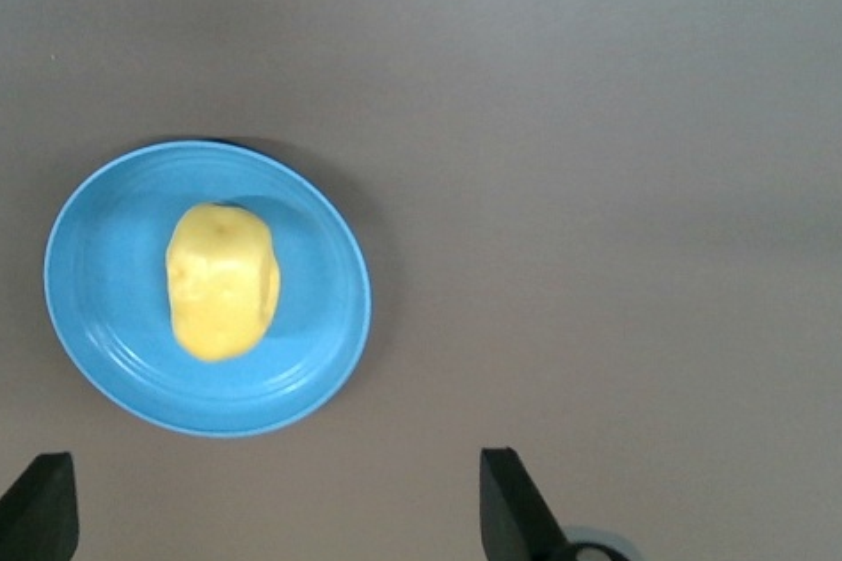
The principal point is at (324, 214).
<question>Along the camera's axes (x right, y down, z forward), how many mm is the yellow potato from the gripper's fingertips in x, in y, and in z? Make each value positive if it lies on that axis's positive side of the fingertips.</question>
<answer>-46, -27, 221</answer>
